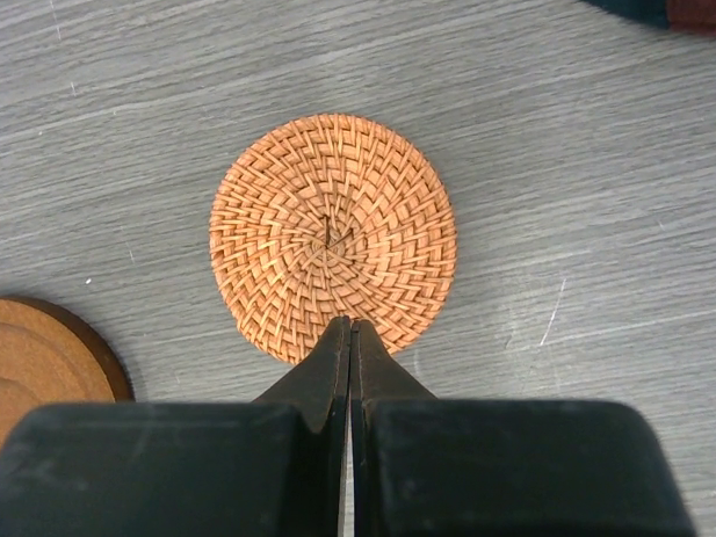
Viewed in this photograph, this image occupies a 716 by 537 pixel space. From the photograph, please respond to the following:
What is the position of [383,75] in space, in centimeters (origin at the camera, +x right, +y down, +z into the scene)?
(1.0, -7.4, 17.5)

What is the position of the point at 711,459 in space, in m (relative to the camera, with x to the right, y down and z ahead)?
(0.139, 0.075, 0.177)

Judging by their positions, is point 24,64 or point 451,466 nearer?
point 451,466

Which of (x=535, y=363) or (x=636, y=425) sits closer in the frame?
(x=636, y=425)

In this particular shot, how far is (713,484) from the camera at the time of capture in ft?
0.58

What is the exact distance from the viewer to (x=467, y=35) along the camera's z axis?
0.17 metres

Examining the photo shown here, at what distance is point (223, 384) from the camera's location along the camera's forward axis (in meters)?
0.19

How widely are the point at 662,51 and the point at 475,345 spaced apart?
12.9 centimetres

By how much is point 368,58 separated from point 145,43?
0.09 meters

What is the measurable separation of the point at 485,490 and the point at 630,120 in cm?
18.2

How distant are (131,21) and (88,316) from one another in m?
0.12

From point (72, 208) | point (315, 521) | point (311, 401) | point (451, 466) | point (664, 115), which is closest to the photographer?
point (451, 466)

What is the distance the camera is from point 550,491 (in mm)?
30

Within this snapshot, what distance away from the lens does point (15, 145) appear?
19.0 cm

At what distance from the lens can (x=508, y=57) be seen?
0.561 feet

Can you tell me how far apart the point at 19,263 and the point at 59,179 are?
0.136ft

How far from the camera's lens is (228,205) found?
6.87 inches

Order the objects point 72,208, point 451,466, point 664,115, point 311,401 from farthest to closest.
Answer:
point 72,208
point 664,115
point 311,401
point 451,466

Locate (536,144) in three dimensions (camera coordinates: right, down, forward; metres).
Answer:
(0.068, -0.047, 0.173)

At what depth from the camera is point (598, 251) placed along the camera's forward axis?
174mm

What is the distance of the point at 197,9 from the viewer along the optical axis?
179 mm

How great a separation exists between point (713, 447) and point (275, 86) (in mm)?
222
